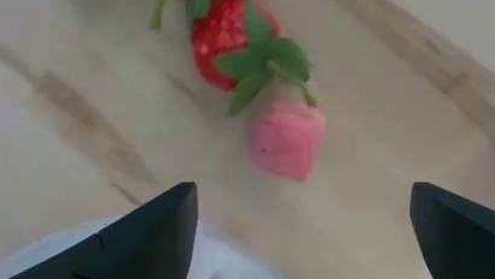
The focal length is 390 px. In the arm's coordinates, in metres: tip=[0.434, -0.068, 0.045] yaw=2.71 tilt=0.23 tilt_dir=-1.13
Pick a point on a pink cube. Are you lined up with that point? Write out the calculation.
Pink cube: pixel (286, 140)
Where the gripper would land: (327, 149)
Offset right in the picture ≈ -0.014 m
Offset up in the picture ≈ 0.008 m
Picture right, in the arm's axes = (cos(yaw), sin(yaw)) = (cos(2.71), sin(2.71)) = (-0.908, 0.418)
Picture up, in the arm's axes = (-sin(yaw), cos(yaw)) = (-0.418, -0.908)
Move = offset right · picture right + offset up · picture up = -0.014 · (-0.908, 0.418) + 0.008 · (-0.418, -0.908) = (0.009, -0.013) m
Target = tip + move = (0.434, -0.068) + (0.009, -0.013) = (0.443, -0.081) m
Length of the move = √(0.009² + (-0.013)²) = 0.016 m
Lined up (within 0.02 m)? 0.016 < 0.02, so yes
